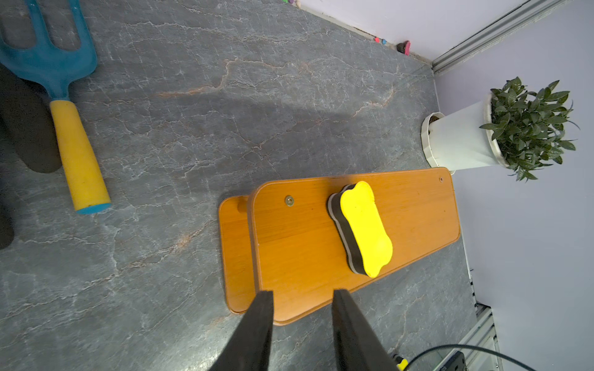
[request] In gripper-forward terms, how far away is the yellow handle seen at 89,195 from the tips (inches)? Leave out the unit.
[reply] 4.1
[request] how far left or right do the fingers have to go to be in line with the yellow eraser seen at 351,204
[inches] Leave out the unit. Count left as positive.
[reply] -1.6
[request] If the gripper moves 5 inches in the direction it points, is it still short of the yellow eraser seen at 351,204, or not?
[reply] nope
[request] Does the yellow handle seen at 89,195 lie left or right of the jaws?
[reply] left
